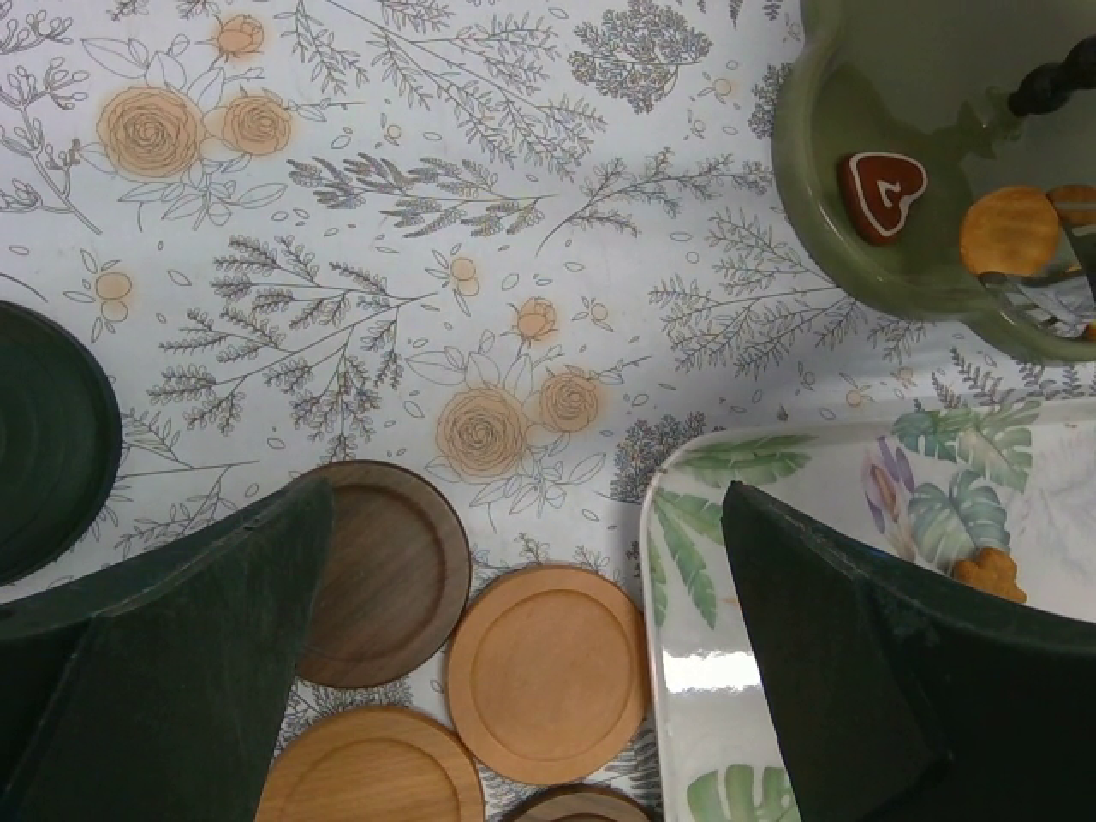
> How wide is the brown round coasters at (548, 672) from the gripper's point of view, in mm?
About 85 mm.
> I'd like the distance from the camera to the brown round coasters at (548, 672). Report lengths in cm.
About 27.9 cm from the camera.
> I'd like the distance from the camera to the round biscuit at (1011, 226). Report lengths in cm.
Close to 29.5 cm.
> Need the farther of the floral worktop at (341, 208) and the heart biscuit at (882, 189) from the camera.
It would be the heart biscuit.
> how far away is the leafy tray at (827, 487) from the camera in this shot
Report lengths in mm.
Approximately 317 mm.
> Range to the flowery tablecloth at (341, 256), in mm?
282 mm from the camera.
